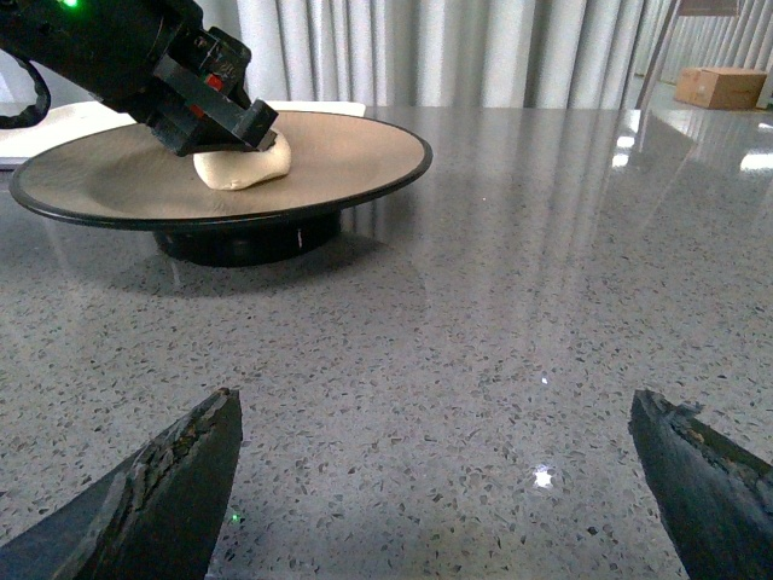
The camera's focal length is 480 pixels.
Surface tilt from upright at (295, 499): 90°
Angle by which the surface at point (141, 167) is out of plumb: 62°
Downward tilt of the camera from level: 30°
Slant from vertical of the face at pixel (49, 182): 65°
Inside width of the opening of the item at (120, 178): 19.7 cm
